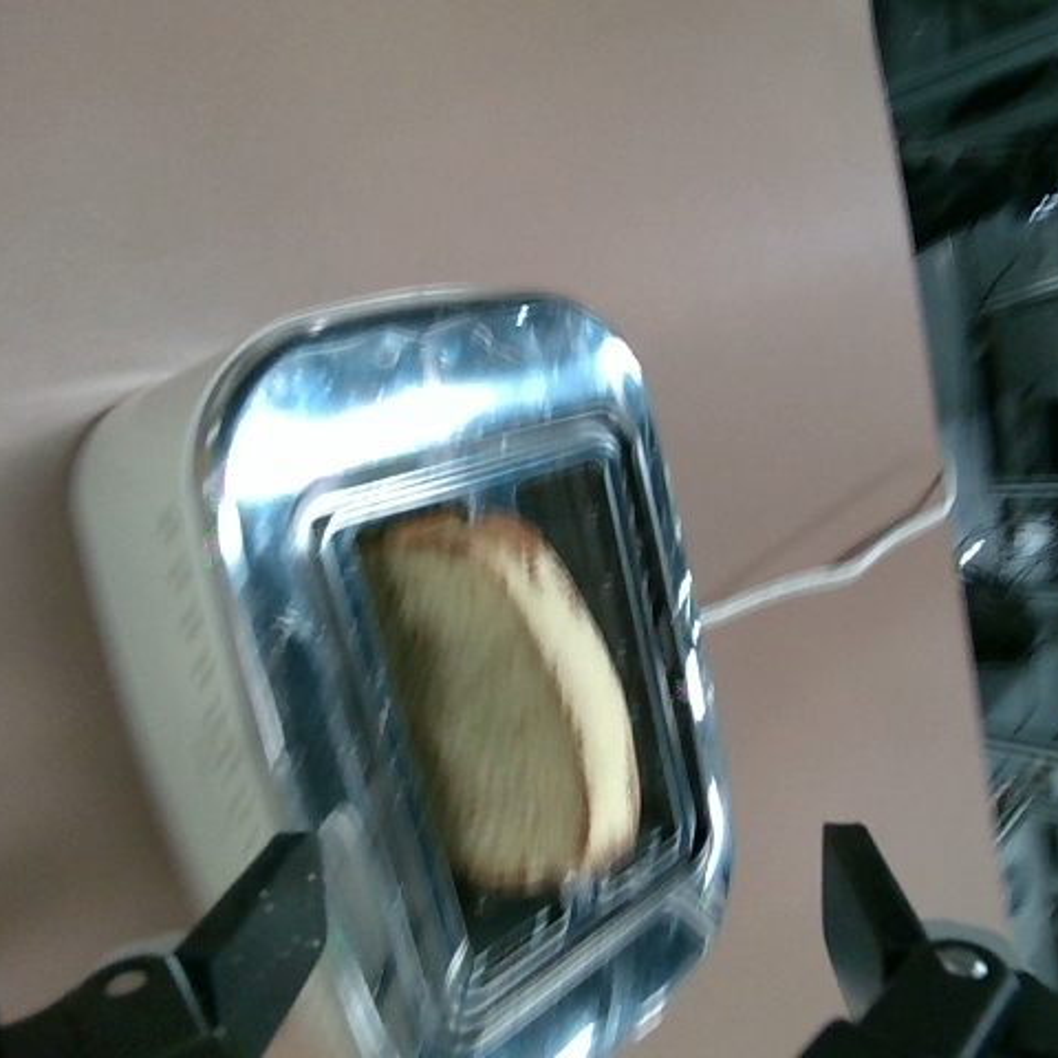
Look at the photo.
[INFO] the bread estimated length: 106mm
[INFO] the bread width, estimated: 58mm
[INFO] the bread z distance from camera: 229mm
